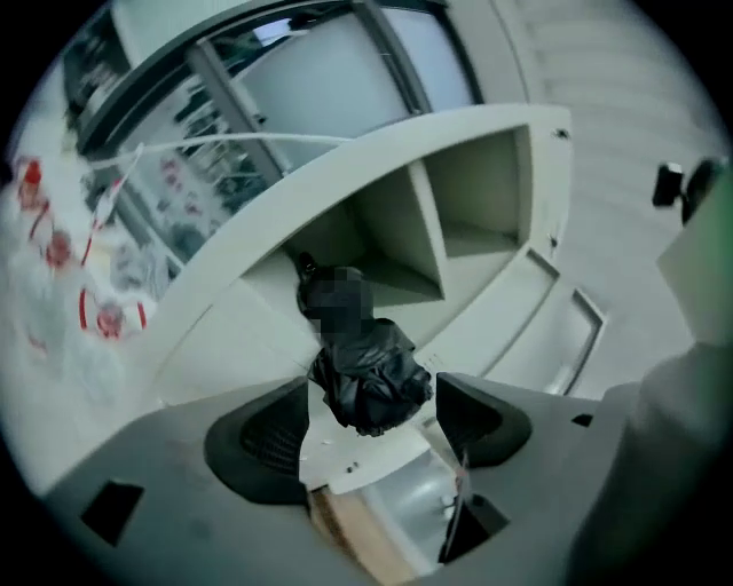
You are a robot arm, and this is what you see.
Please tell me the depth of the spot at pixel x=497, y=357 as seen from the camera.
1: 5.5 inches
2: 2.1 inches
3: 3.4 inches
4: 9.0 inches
4
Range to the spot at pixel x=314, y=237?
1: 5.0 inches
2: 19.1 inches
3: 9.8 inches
2
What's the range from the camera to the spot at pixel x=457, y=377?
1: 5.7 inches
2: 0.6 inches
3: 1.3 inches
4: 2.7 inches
4
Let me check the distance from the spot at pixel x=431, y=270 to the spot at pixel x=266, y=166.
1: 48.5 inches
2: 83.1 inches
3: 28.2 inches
3
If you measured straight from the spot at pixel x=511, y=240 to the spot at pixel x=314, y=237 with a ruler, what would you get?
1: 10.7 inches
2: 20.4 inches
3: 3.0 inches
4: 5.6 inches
2
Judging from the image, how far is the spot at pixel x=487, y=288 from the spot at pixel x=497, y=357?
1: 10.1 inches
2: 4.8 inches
2
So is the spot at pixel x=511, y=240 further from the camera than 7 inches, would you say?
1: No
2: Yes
2
